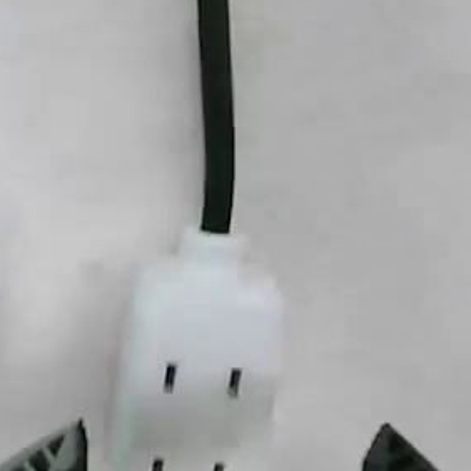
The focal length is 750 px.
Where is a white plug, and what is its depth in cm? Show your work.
Location: (202, 348)
Edges: (122, 358), (276, 381)
Span in pixels = sqrt((276 - 122)^2 + (381 - 358)^2) = 156 px
Actual span: about 3.1 cm
Distance from the camera = focal length * actual span / span in pixels = 750 * 3.1 / 156 = 14.9 cm
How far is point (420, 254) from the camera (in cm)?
15.0
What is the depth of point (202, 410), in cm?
15.2
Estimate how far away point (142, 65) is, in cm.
13.0
